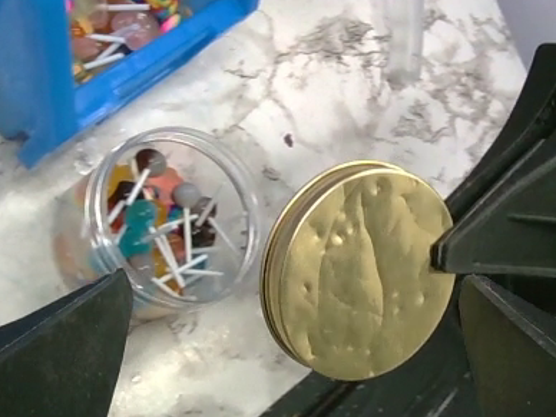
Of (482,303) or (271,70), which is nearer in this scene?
(482,303)

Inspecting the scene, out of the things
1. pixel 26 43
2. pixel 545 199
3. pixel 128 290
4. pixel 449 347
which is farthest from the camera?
pixel 449 347

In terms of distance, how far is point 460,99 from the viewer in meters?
0.564

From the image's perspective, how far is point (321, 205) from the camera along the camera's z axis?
0.628 feet

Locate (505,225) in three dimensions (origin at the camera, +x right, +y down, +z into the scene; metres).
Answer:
(0.093, 0.007, 0.224)

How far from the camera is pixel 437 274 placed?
0.720 ft

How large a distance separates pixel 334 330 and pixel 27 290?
14.5 cm

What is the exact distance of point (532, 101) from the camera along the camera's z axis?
0.250 metres

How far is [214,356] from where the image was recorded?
1.016 feet

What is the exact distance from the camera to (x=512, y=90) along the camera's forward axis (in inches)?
25.69

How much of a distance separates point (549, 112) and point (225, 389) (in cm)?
21.7

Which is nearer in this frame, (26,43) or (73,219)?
(26,43)

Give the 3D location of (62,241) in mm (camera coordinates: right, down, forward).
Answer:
(-102, 16, 275)

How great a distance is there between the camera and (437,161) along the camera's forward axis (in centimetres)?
50.5

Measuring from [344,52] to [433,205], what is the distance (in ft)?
0.899

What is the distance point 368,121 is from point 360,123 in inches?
0.46

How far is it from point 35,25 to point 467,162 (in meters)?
0.442

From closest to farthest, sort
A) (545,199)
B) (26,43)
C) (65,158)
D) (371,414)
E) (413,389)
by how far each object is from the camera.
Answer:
(26,43)
(545,199)
(65,158)
(371,414)
(413,389)

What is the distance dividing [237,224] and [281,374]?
3.71 inches

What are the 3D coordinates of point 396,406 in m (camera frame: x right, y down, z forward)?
(0.084, 0.140, 0.389)

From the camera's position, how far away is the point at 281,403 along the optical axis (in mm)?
333

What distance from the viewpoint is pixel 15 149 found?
0.272 metres
